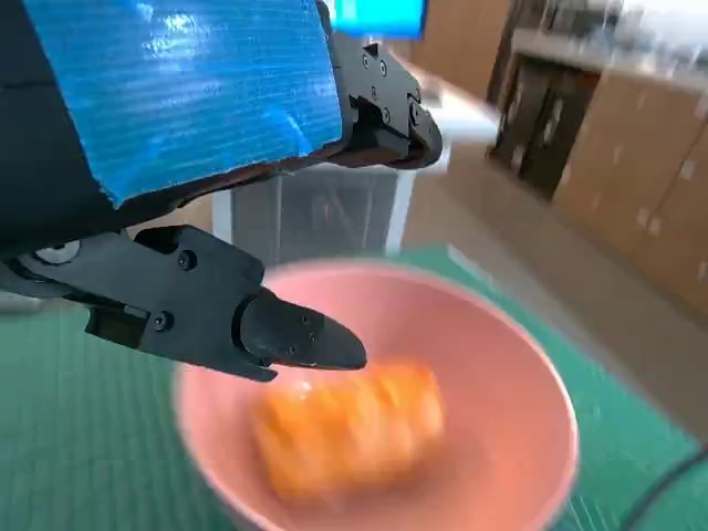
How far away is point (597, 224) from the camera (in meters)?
2.398

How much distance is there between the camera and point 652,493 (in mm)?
298

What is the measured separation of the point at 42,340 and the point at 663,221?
2437 millimetres

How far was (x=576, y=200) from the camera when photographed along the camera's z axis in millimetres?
2530

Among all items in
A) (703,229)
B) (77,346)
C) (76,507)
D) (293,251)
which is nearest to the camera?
(76,507)

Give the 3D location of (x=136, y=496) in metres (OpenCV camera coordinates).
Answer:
(-0.124, 0.131, 0.247)

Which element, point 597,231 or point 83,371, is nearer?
point 83,371

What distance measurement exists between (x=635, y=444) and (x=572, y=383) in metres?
0.066

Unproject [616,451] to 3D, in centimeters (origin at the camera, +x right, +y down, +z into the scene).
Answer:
(20.0, 13.9, 32.6)

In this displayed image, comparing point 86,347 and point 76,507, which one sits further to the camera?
point 86,347

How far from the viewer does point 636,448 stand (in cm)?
33.1

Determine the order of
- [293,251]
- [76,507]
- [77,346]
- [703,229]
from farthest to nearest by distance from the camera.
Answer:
[703,229]
[293,251]
[77,346]
[76,507]

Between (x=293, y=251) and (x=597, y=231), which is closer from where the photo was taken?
(x=293, y=251)

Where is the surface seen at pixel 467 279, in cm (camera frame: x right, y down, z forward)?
(13.8, 1.3, 52.2)

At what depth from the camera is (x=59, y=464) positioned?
25.6cm

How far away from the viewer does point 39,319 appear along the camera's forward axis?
360mm

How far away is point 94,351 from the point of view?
33.8 centimetres

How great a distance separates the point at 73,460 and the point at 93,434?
0.064ft

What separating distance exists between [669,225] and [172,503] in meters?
2.401

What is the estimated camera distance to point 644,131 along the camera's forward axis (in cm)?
213.0

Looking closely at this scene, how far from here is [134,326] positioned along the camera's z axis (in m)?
0.079

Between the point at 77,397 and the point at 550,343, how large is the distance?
414mm

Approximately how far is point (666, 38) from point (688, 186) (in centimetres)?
80.3
